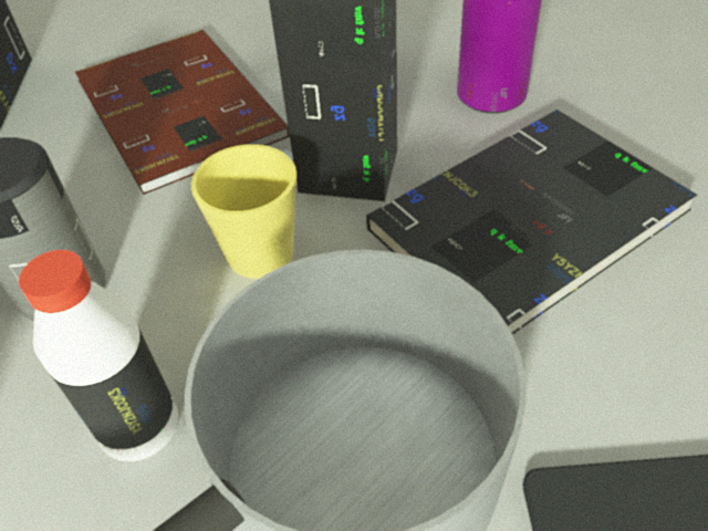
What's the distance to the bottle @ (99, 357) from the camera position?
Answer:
35.0 cm
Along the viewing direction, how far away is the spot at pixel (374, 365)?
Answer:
45.8 cm
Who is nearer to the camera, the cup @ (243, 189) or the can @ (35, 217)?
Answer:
the can
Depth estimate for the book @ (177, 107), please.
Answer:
65.1 cm
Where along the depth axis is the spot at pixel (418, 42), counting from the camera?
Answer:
72.6 cm
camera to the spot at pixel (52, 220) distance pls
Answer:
44.5 cm
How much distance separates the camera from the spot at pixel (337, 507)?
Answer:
39.5 cm
